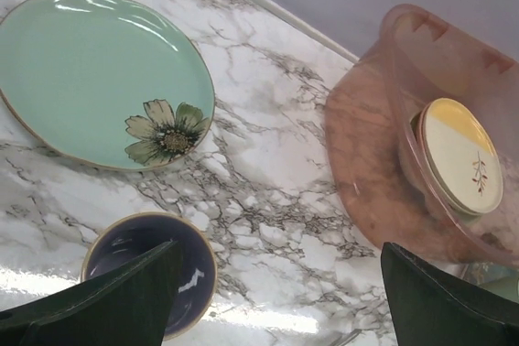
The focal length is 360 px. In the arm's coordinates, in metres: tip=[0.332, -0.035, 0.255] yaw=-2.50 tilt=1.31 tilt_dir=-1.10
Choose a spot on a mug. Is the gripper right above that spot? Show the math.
Mug: at (191, 289)
Going straight down, the gripper lands at: (151, 306)
Offset right in the picture ≈ 0.008 m
Offset up in the picture ≈ 0.004 m
Picture right, in the arm's axes = (cos(yaw), sin(yaw)) = (cos(-2.50), sin(-2.50)) = (-0.801, -0.598)
Picture up, in the arm's axes = (-sin(yaw), cos(yaw)) = (0.598, -0.801)
Move = offset right × picture right + offset up × picture up = 0.008 × (-0.801, -0.598) + 0.004 × (0.598, -0.801) = (-0.004, -0.008) m
Goal = tip + move = (0.332, -0.035) + (-0.004, -0.008) = (0.328, -0.043) m
Distance to move = √((-0.004)² + (-0.008)²) = 0.009 m
Lined up (within 0.02 m)? 0.009 < 0.02, so yes
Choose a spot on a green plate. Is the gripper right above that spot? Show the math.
Green plate: at (101, 74)
Going straight down, the gripper lands at: (151, 306)
Offset right in the picture ≈ -0.086 m
Offset up in the picture ≈ 0.221 m
Picture right, in the arm's axes = (cos(yaw), sin(yaw)) = (cos(-2.50), sin(-2.50)) = (-0.801, -0.598)
Picture up, in the arm's axes = (-sin(yaw), cos(yaw)) = (0.598, -0.801)
Move = offset right × picture right + offset up × picture up = -0.086 × (-0.801, -0.598) + 0.221 × (0.598, -0.801) = (0.201, -0.126) m
Goal = tip + move = (0.332, -0.035) + (0.201, -0.126) = (0.533, -0.161) m
Distance to move = √(0.201² + (-0.126)²) = 0.237 m
Lined up (within 0.02 m)? 0.237 ≥ 0.02, so no
